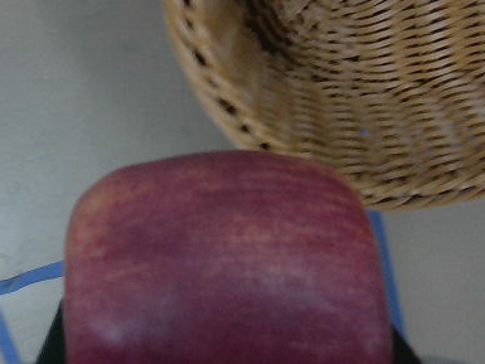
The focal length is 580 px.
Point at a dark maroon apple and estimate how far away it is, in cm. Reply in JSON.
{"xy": [226, 286], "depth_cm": 11.8}
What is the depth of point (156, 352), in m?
0.116
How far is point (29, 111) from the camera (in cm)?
32.0
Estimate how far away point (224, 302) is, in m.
0.117
